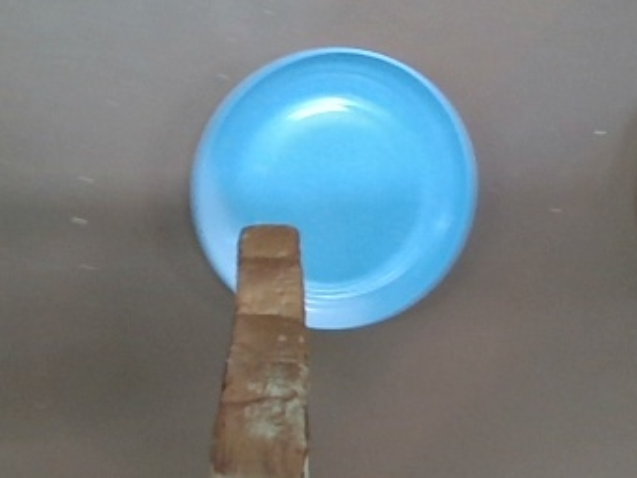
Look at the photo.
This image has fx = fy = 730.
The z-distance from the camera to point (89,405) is 0.539 m.
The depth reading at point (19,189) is 0.496 m.
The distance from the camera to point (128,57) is 0.490 m.
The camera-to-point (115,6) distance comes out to 0.481 m.
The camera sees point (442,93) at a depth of 0.532 m.
